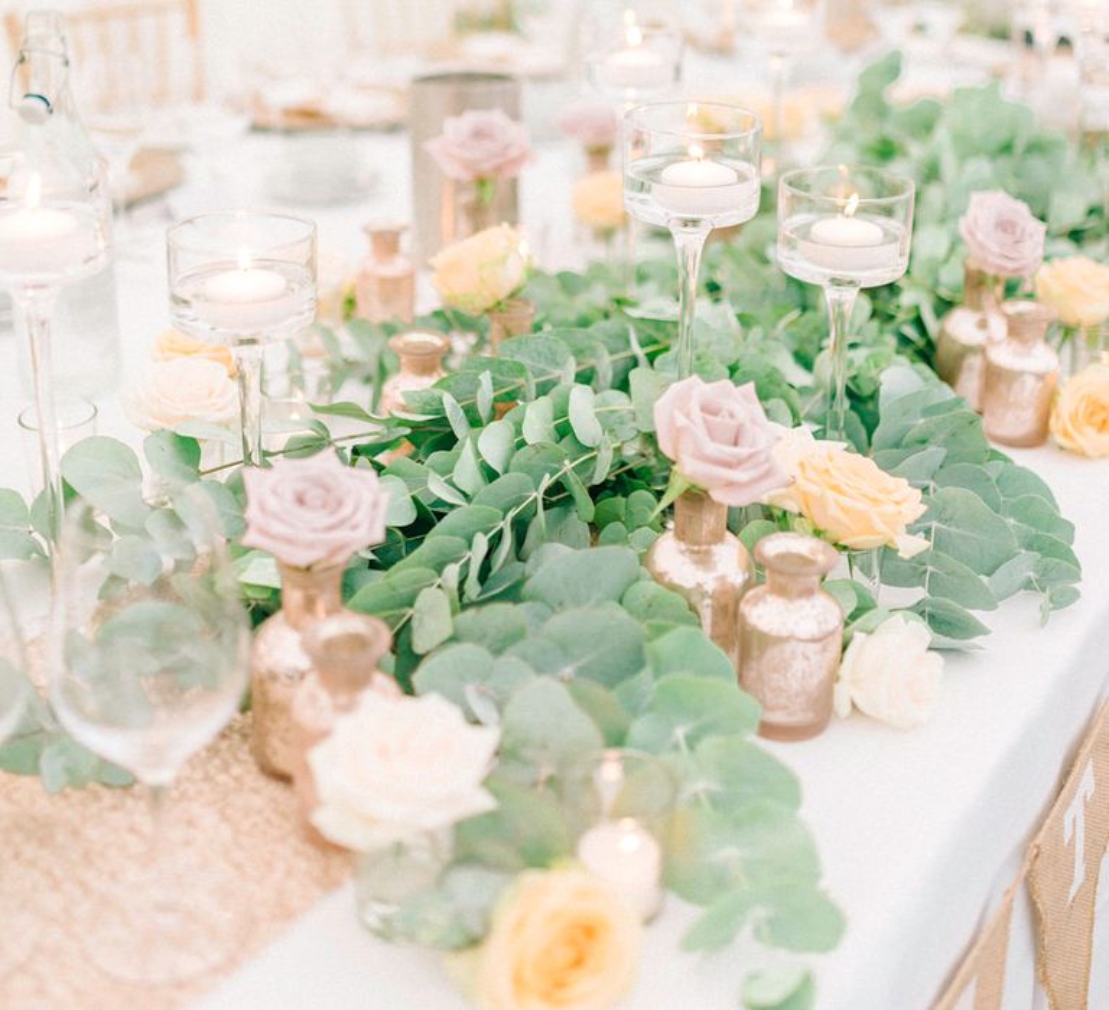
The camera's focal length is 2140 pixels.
Width across the wine glass near x=152, y=713, please.
Answer: Best guess: 83 mm.
Can you estimate how wide the stemmed glass candle holder near x=690, y=182 actually is?
Answer: About 79 mm.
Next: the white pillar candle near x=625, y=862 or the clear glass votive holder near x=68, y=433, which is closer to the camera?
Answer: Looks like the white pillar candle.
Farther one, the rose gold vase near x=332, y=691 or the stemmed glass candle holder near x=690, y=182?
Answer: The stemmed glass candle holder, I'd say.
